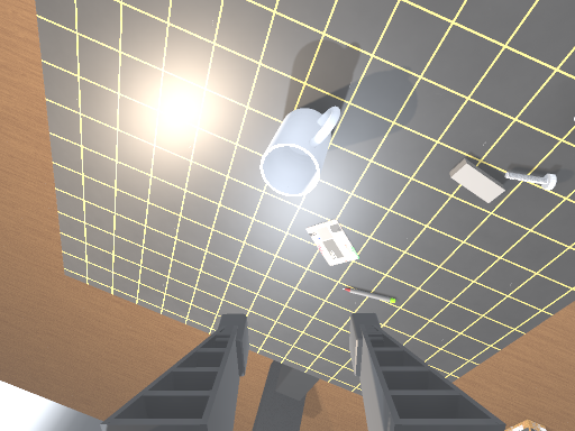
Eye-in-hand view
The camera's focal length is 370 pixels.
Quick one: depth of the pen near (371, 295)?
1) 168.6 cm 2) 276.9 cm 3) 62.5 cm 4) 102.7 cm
3
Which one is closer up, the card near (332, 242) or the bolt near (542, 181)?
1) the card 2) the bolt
2
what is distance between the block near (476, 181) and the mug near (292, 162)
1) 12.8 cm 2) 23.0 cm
2
